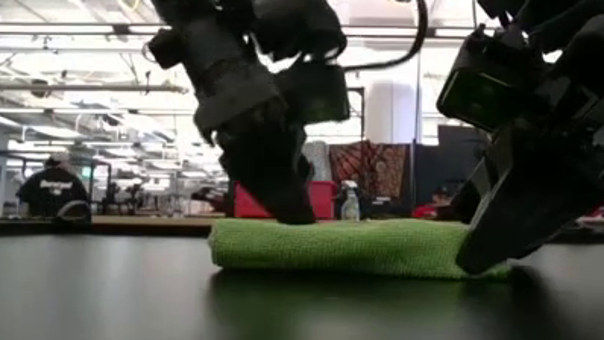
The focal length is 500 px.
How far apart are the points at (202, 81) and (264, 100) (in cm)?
10.8
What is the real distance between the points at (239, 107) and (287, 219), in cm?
8.7
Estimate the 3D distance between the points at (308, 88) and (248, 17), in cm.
9.1
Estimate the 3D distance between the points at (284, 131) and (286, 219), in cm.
6.0
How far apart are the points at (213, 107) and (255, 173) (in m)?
0.061
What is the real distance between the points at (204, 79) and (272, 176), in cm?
10.3
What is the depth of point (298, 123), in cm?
33.4
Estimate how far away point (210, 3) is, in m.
0.432
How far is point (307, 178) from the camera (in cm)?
40.4
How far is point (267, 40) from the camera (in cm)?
40.2
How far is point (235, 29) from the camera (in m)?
0.407
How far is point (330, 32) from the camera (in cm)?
42.7
